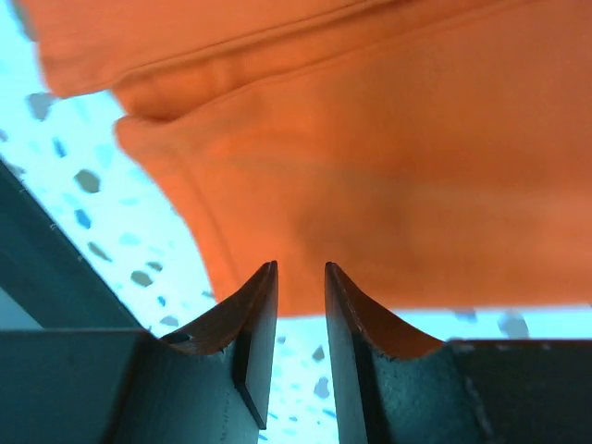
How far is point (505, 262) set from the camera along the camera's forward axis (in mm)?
139

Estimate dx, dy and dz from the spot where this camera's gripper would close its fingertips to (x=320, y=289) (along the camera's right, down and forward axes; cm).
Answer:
(1.0, 1.2, 2.7)

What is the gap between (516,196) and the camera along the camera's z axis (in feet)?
0.407

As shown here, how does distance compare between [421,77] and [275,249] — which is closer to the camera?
[421,77]

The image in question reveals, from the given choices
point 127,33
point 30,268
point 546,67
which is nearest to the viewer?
point 546,67

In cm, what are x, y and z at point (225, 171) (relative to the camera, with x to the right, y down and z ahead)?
(-3.2, -2.3, 15.0)

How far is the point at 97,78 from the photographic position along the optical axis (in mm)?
133

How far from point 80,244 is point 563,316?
26.5 cm

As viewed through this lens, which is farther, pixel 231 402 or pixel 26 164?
pixel 26 164

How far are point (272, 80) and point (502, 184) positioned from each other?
8.6 centimetres

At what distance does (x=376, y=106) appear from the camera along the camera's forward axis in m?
0.120

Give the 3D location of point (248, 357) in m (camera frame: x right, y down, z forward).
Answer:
(-0.011, 0.026, 0.073)

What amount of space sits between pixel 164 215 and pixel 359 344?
0.494 ft

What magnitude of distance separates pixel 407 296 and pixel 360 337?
9.3 centimetres

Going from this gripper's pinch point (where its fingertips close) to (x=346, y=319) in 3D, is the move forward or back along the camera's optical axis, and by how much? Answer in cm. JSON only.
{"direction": "back", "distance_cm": 6.2}

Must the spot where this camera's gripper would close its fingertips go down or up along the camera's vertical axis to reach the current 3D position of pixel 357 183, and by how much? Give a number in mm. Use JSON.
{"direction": "up", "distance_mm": 35}

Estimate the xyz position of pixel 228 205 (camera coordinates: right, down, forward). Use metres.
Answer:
(-0.033, -0.010, 0.162)

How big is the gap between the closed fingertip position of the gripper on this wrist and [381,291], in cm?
4.1

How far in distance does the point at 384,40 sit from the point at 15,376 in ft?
0.375

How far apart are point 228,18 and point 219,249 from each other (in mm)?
102

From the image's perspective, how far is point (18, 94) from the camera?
0.558ft

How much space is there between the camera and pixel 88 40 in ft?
0.420

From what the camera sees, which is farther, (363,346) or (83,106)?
(83,106)

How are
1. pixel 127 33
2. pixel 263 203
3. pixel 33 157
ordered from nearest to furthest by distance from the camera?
pixel 127 33, pixel 263 203, pixel 33 157

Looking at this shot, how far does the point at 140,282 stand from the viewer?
0.234 metres

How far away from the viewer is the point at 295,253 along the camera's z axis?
6.59 inches

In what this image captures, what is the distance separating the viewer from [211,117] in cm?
13.2
